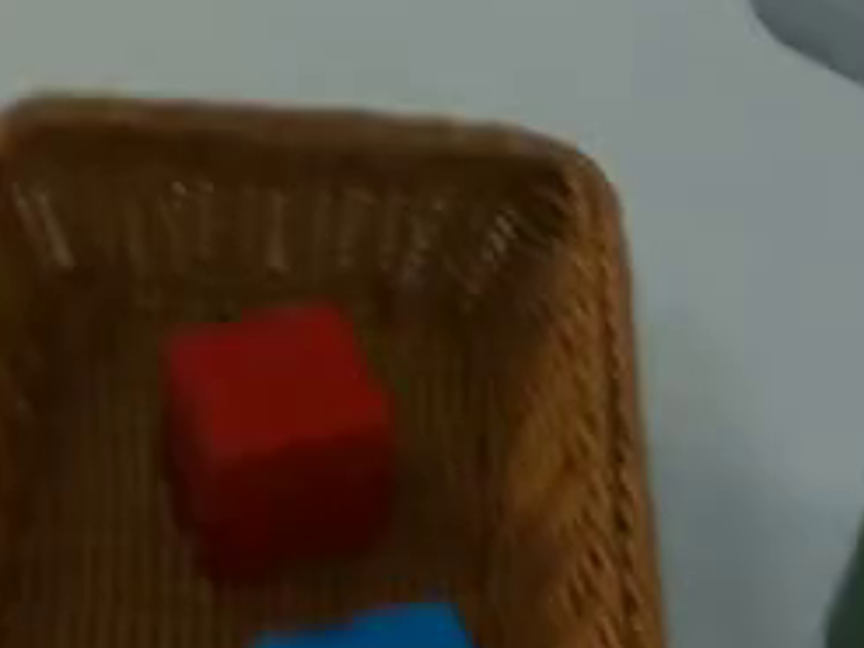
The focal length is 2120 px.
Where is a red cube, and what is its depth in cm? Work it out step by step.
Position in the image: (278, 408)
Endpoints: (259, 316), (299, 558)
Span in pixels = sqrt((299 - 259)^2 + (558 - 316)^2) = 245 px
True span ≈ 6.6 cm
Depth = focal length * true span / span in pixels = 2120 * 6.6 / 245 = 57.1 cm
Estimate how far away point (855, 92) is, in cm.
76.4
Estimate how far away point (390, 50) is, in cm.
77.0
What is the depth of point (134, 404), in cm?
62.2
